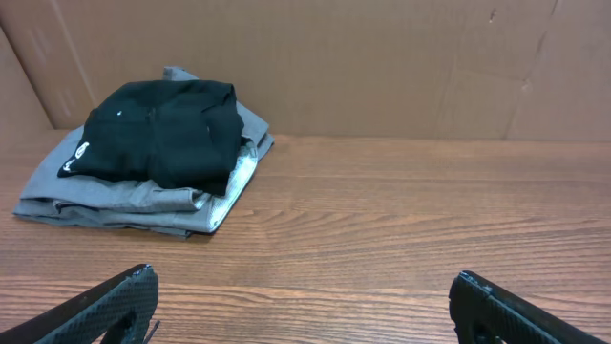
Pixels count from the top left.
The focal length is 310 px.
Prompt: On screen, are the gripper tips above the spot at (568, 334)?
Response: Yep.

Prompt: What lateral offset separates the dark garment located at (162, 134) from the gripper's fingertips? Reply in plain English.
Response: To be in line with the dark garment, the fingertips should slide 17.5 cm to the left.

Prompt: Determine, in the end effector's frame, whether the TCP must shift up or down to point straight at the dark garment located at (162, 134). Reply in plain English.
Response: In the end effector's frame, pointing straight at the dark garment located at (162, 134) requires the gripper to move down.

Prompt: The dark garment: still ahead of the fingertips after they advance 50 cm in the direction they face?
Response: Nope.

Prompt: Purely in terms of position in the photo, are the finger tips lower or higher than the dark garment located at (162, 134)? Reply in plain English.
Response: In the photo, the finger tips appear lower than the dark garment located at (162, 134).

